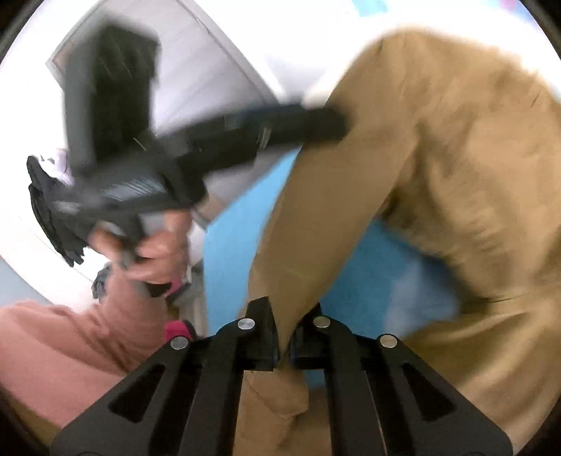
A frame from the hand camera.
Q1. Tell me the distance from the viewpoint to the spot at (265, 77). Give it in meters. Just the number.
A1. 1.003

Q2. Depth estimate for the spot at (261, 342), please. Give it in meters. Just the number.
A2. 0.077

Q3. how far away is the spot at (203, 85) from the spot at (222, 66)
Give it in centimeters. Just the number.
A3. 15.9

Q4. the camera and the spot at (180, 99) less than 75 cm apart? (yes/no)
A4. no

